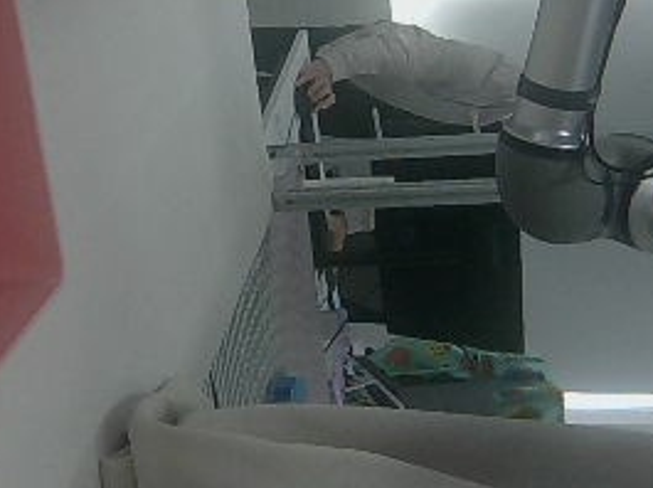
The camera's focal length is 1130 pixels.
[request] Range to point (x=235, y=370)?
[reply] 5.1 ft
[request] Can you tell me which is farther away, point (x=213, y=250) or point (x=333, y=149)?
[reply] Point (x=333, y=149)
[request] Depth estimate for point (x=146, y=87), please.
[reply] 3.9 ft
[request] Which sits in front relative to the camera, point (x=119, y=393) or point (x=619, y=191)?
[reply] Point (x=119, y=393)
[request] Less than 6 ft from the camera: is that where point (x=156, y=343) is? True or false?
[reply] True
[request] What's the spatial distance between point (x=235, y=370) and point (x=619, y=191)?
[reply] 1.8 ft
